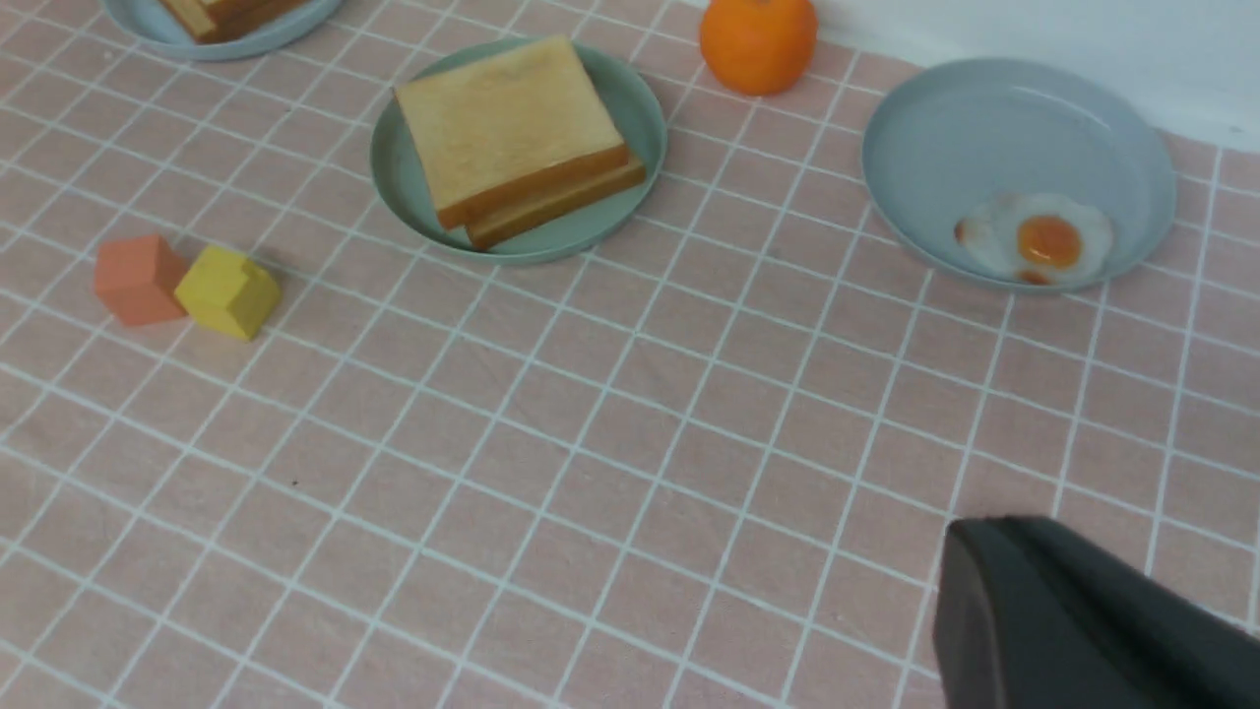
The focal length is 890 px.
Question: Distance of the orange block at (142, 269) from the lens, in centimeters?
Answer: Approximately 49.9 centimeters.

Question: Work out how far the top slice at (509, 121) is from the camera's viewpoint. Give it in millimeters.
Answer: Approximately 538 millimeters.

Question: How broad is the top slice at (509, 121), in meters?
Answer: Approximately 0.113 meters.

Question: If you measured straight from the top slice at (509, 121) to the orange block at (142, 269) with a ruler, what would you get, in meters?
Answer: Approximately 0.222 meters.

